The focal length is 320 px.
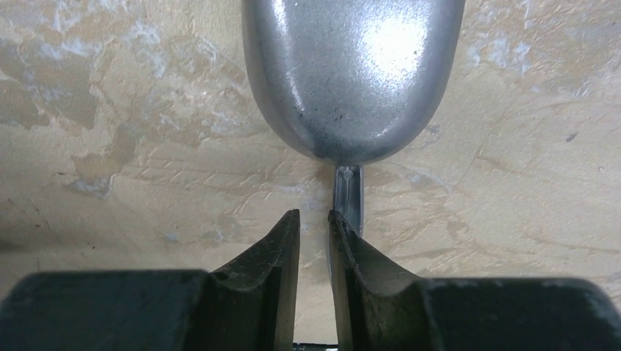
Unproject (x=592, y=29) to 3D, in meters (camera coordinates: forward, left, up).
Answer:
(0.127, -0.112, 0.061)

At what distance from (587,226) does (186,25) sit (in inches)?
9.41

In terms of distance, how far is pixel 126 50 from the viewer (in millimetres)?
127

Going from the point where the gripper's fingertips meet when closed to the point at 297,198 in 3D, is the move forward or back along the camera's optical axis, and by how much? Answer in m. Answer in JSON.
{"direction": "forward", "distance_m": 0.023}

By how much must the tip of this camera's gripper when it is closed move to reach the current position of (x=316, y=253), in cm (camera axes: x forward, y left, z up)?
(4.6, -0.2, -1.9)

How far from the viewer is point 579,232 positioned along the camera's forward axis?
190 mm

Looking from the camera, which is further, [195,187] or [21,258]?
[21,258]

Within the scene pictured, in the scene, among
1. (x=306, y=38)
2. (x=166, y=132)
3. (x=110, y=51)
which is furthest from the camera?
(x=166, y=132)

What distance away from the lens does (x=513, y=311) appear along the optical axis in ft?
0.10

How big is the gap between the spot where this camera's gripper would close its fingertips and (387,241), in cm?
6.2

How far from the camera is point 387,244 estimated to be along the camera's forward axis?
19.1 cm

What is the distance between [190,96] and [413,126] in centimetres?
9.5

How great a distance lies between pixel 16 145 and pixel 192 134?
0.09 meters

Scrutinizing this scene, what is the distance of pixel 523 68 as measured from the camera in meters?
0.14

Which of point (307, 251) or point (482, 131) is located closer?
point (482, 131)

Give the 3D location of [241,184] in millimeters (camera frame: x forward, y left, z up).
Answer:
(165, 39, -2)

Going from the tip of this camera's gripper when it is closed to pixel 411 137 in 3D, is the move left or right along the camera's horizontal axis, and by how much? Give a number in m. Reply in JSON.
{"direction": "right", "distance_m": 0.038}

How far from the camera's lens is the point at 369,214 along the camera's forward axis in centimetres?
17.8

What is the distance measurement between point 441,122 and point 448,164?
25 mm

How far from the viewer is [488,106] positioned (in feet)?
0.47

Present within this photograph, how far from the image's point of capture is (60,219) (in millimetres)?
175

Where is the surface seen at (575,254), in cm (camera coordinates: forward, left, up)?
(20.0, -16.5, -4.7)

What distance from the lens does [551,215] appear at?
18.2 cm

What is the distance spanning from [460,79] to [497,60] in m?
0.02

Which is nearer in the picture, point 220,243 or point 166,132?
point 166,132

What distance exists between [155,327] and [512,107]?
0.16 metres

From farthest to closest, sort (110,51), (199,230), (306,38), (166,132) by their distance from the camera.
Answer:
(199,230) > (166,132) > (110,51) > (306,38)
